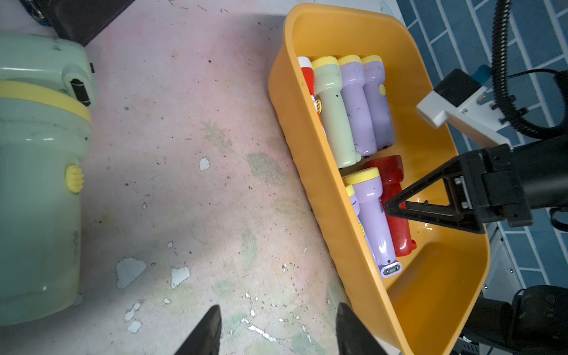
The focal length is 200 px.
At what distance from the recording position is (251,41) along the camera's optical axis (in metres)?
0.253

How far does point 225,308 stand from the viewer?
0.174 metres

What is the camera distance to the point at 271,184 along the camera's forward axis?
22.5 centimetres

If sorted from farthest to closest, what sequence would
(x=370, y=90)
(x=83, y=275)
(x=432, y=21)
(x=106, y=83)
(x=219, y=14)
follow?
(x=432, y=21)
(x=370, y=90)
(x=219, y=14)
(x=106, y=83)
(x=83, y=275)

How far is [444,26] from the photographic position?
0.492m

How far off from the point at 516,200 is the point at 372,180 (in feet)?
0.361

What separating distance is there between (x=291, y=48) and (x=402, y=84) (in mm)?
236

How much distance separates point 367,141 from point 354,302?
0.177 meters

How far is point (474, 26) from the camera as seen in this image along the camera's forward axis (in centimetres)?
45.8

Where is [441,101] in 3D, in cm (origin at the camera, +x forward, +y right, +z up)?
(21.7, 15.9, 7.2)

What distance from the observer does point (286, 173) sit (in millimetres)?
239

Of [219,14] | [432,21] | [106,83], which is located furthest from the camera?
[432,21]

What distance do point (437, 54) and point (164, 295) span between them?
0.689m

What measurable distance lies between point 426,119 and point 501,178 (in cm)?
8.7

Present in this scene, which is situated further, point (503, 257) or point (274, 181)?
point (503, 257)

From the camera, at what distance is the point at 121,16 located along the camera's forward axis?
0.610 ft

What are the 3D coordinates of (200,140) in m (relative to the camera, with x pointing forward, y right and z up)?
(0.196, -0.081, 0.033)

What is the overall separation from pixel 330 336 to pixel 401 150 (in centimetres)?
28.7

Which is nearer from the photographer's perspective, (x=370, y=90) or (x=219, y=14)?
(x=219, y=14)

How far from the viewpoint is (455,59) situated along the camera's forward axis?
49.7cm

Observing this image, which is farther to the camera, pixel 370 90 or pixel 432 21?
pixel 432 21

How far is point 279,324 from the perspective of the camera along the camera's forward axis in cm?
19.5

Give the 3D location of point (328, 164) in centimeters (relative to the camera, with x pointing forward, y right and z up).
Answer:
(17.5, 3.7, 1.0)
